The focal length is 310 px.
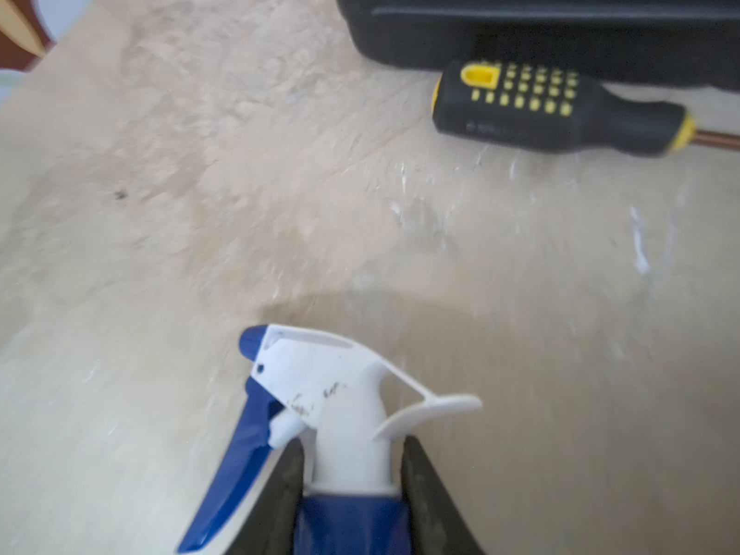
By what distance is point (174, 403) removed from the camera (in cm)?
13.4

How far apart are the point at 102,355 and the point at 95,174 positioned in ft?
0.376

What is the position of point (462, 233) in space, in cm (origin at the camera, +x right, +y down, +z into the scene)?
(4.0, -1.8, 13.9)

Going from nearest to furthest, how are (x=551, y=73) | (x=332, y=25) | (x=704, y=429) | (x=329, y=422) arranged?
(x=329, y=422), (x=704, y=429), (x=551, y=73), (x=332, y=25)

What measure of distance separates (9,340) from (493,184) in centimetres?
26.5

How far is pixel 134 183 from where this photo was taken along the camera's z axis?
18.0cm

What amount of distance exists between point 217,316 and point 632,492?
168 mm

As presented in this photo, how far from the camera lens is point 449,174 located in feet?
0.488

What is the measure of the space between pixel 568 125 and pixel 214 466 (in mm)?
190

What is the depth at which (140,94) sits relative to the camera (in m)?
0.205

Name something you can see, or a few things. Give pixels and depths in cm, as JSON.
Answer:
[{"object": "black-and-yellow screwdriver", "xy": [557, 116], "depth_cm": 12.5}]

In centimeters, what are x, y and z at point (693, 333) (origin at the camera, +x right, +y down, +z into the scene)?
(11.2, 1.8, 11.6)

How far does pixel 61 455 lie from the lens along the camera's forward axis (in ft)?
0.442

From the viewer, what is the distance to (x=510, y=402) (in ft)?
0.384

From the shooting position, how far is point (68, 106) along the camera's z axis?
8.46 inches

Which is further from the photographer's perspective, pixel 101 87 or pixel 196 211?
pixel 101 87

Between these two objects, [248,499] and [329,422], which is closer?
[329,422]

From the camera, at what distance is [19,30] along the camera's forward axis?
0.870 feet
